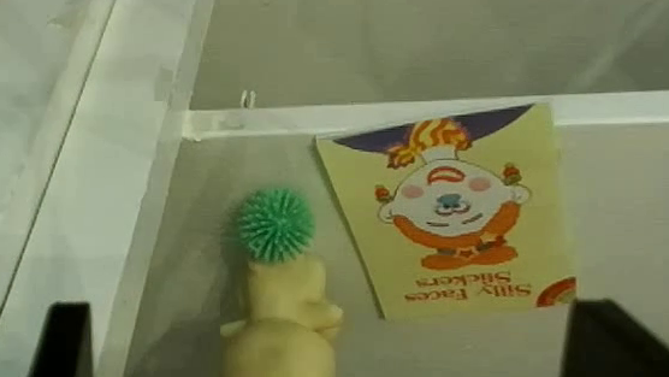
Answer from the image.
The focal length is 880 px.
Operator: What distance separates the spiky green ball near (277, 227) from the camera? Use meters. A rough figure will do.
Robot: approx. 0.44 m
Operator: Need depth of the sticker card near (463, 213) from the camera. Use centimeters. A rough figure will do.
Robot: approx. 46 cm
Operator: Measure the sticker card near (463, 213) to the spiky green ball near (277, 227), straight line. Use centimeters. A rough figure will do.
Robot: approx. 9 cm
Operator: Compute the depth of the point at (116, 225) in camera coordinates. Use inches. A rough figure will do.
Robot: approx. 13 in
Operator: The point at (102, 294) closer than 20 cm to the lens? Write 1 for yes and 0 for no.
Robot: 0
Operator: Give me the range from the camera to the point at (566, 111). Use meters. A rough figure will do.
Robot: approx. 0.42 m
